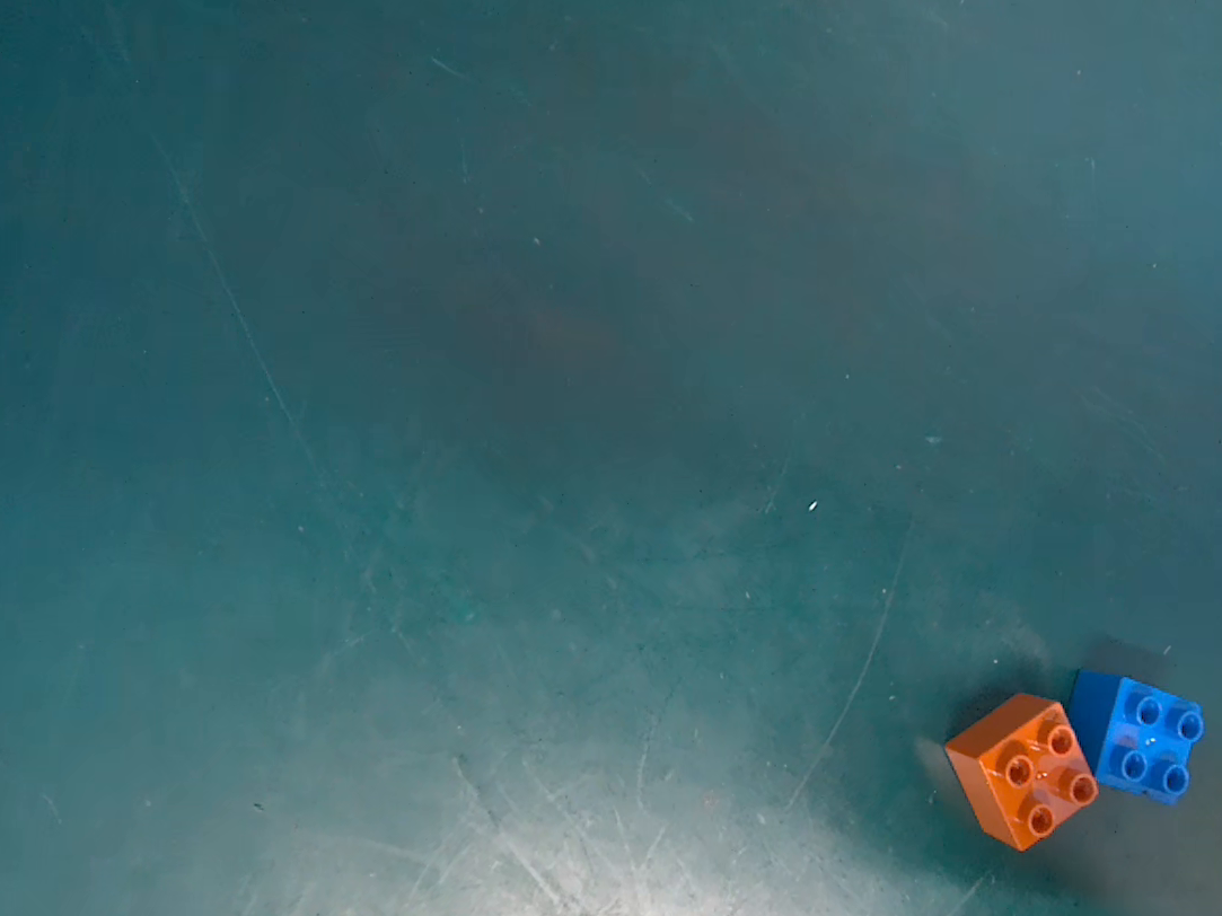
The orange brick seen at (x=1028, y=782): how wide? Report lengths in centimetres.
3.5 cm
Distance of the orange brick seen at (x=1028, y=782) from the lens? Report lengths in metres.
0.221 m
